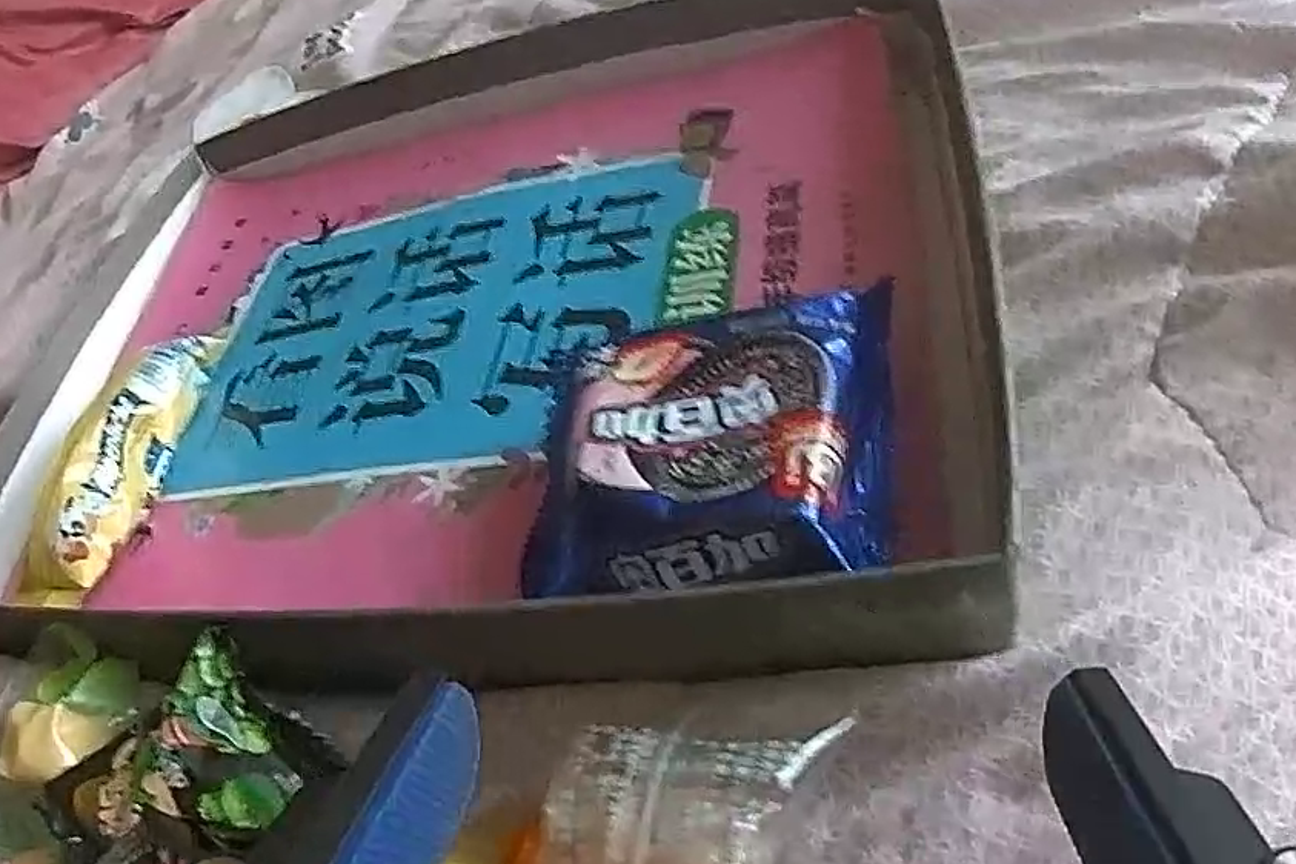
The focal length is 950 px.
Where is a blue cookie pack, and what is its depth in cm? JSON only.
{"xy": [726, 429], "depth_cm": 17.0}
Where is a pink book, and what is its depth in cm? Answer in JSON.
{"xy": [472, 176], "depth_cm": 30.3}
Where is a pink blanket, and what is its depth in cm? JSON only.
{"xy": [11, 6], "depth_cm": 52.7}
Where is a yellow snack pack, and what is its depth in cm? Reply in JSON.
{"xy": [119, 468], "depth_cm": 22.1}
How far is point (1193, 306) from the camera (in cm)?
19.5
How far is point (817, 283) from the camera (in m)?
0.225
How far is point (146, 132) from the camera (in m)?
0.459
